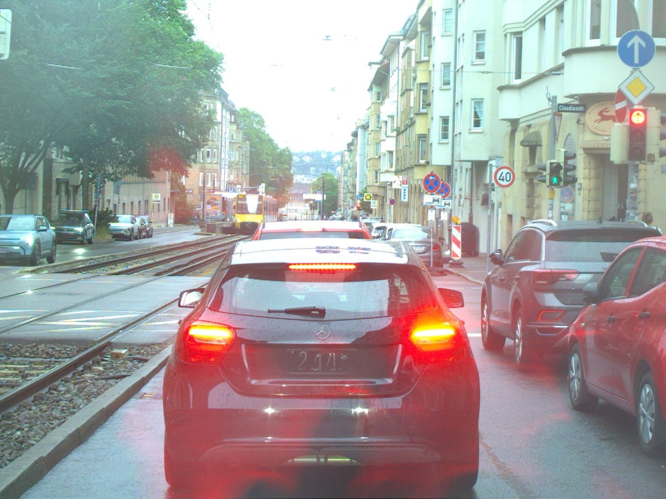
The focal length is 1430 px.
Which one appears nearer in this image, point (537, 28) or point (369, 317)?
point (369, 317)

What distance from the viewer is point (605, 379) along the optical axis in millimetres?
10918

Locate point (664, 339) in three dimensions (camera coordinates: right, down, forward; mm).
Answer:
(2152, 583, 9255)

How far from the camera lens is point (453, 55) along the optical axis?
72635 millimetres

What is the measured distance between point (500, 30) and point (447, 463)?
50431 mm

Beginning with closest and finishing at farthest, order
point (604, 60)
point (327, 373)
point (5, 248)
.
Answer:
1. point (327, 373)
2. point (604, 60)
3. point (5, 248)

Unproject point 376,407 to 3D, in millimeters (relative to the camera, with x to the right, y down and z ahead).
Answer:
(229, 831, 7534)

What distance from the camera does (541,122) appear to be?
150 feet

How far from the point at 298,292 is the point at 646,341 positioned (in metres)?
3.16

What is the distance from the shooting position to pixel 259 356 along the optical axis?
299 inches

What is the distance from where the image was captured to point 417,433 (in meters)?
7.53

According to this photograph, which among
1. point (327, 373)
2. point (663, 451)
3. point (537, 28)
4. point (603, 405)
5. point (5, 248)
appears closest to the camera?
point (327, 373)

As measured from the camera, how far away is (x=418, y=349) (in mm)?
7517

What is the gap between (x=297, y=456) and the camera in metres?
7.54

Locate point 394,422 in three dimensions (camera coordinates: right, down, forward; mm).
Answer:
(324, 901, 7459)

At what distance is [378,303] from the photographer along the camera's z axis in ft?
25.1

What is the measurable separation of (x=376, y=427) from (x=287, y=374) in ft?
1.78

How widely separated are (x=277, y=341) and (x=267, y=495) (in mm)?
812

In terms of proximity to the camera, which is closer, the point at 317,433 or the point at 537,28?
the point at 317,433

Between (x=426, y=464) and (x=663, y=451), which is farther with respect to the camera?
(x=663, y=451)

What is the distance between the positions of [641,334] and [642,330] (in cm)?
5

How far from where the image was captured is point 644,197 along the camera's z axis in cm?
3421

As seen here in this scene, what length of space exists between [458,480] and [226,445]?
124 centimetres
